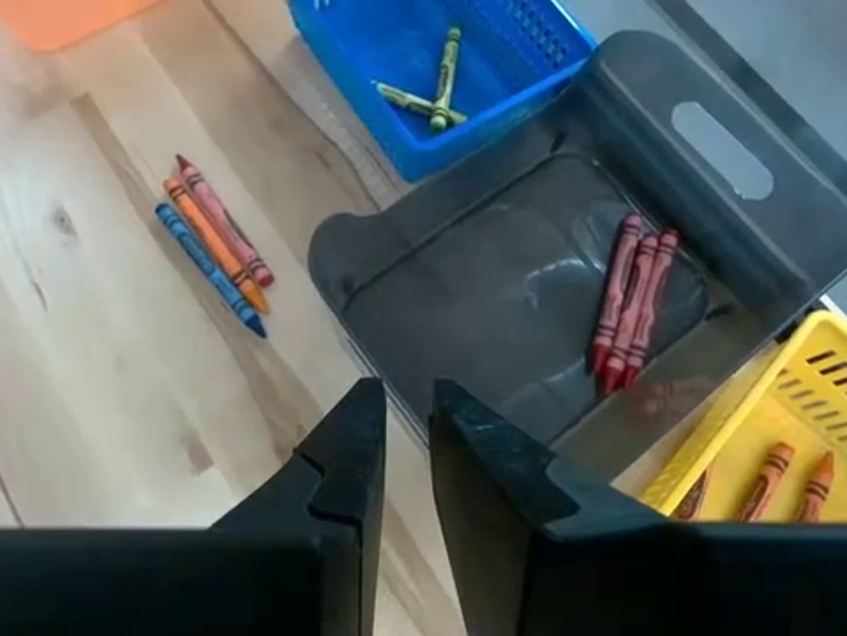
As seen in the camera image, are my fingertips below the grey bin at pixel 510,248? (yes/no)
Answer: Yes.
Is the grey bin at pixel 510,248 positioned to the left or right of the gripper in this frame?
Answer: right
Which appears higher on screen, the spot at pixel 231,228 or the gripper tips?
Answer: The spot at pixel 231,228.
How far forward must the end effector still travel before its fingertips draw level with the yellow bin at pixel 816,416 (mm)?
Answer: 143
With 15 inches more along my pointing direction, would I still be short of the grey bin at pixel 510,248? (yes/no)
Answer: No.
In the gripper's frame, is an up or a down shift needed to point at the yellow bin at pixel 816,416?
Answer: down
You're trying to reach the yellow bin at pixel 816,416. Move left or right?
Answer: right
